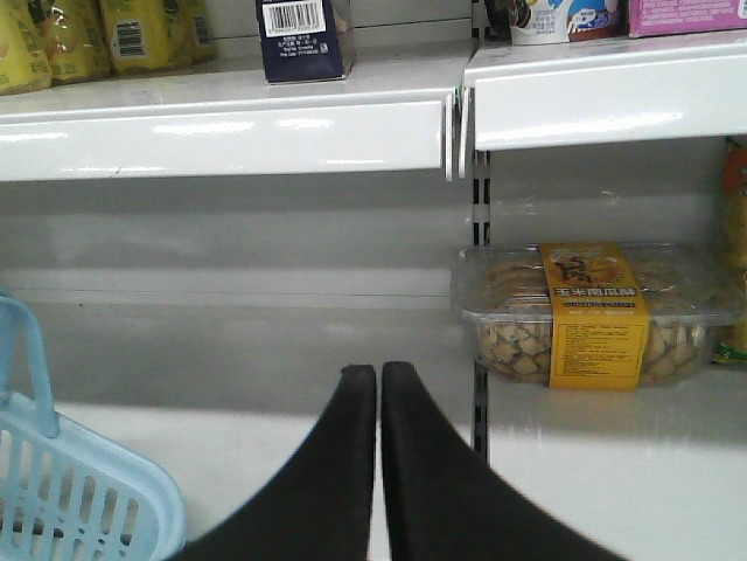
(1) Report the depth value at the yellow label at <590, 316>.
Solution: 0.467m
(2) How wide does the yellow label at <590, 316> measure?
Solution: 0.074m
